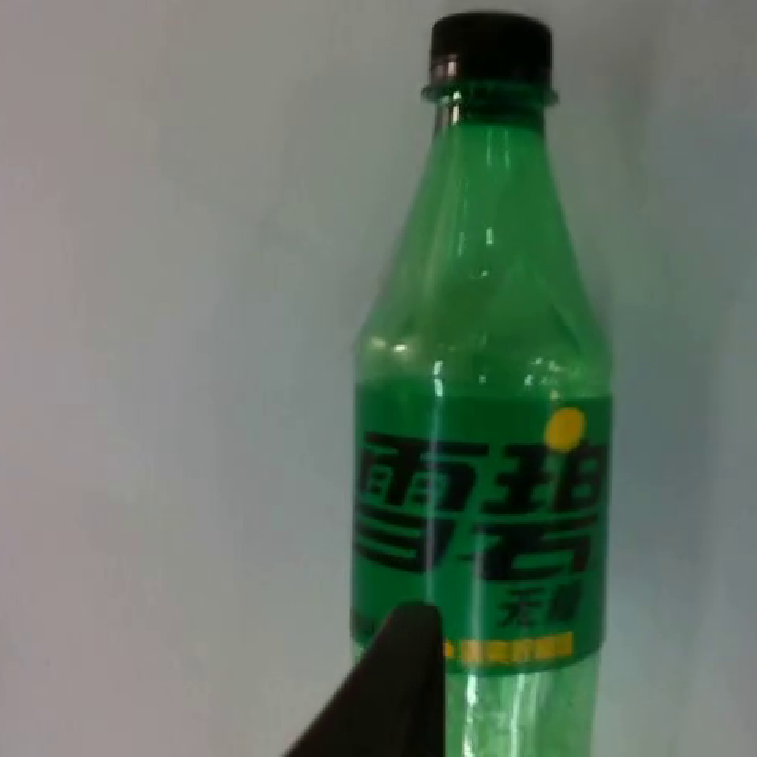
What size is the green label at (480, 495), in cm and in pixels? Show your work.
Physical size ≈ 5.9 cm
Endpoints: (476, 672), (483, 399)
Size in the image = √((483 − 476)² + (672 − 399)²) = 273 px
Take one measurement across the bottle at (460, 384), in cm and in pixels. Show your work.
Physical size ≈ 5.9 cm
Endpoints: (356, 383), (609, 386)
Size in the image = √((609 − 356)² + (386 − 383)²) = 253 px
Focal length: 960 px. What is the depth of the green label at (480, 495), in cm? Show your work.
Depth = focal length × physical size / size in the image = 960 × 5.9 / 273 = 20.7 cm
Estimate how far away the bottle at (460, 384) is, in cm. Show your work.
Depth = focal length × physical size / size in the image = 960 × 5.9 / 253 = 22.4 cm
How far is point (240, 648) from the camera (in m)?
0.273
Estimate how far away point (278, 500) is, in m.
0.269
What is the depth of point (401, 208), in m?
0.260
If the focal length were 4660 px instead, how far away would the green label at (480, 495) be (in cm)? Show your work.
Depth = focal length × physical size / size in the image = 4660 × 5.9 / 273 = 100.7 cm
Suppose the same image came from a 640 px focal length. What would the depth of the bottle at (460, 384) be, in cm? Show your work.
Depth = focal length × physical size / size in the image = 640 × 5.9 / 253 = 14.9 cm
